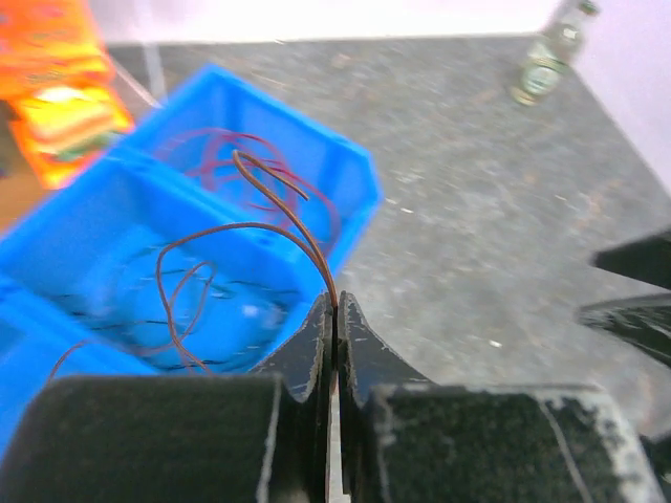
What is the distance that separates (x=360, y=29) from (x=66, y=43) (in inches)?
19.45

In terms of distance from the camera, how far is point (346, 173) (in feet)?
1.514

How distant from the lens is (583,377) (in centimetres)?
49.9

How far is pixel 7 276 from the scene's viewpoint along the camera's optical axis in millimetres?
332

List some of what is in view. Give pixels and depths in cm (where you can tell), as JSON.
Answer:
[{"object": "brown cable", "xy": [303, 243]}, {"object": "blue bin", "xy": [359, 197], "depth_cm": 47.6}]

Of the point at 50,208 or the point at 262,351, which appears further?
the point at 262,351

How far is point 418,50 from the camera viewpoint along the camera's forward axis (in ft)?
2.388

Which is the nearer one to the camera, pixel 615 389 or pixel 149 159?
pixel 149 159

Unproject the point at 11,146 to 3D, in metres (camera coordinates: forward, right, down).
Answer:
(0.451, -0.367, -0.118)

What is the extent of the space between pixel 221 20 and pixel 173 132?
0.999ft

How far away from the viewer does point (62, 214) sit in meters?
0.350

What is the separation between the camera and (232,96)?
457mm

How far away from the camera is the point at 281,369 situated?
0.272 feet

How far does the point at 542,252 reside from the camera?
576 millimetres

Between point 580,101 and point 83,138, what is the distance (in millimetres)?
815

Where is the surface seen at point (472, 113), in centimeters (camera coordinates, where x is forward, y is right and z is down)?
(68.1, 21.7, -23.1)

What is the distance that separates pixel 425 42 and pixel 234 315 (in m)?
0.606

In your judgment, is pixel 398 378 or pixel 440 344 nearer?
pixel 398 378
